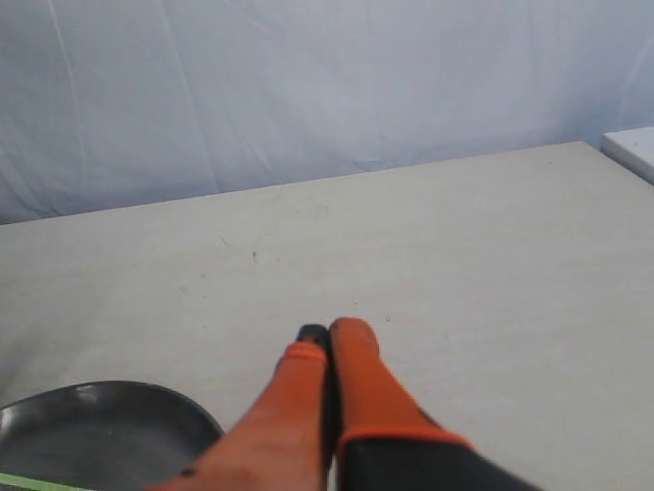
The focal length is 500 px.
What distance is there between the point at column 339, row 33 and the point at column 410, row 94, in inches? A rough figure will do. 5
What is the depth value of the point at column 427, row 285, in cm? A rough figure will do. 46
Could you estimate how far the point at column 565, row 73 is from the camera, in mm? 673
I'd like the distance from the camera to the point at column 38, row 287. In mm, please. 546
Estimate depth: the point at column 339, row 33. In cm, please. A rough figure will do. 64
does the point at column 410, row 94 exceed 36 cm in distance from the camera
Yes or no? Yes
